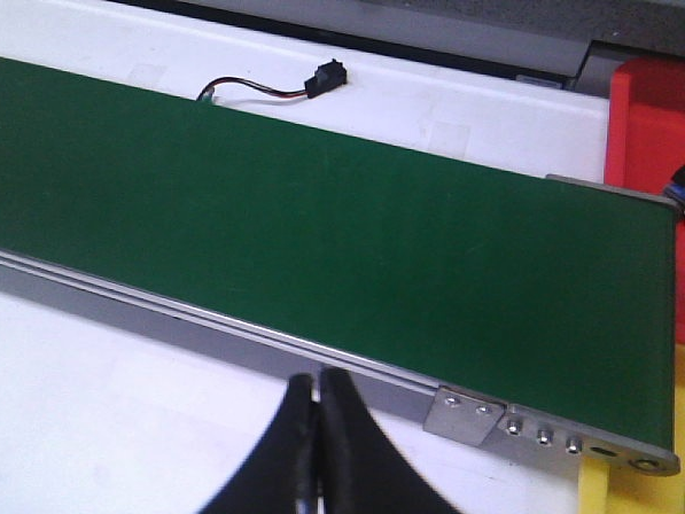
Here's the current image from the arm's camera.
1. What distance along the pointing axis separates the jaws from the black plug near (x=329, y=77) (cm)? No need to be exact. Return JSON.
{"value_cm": 42}
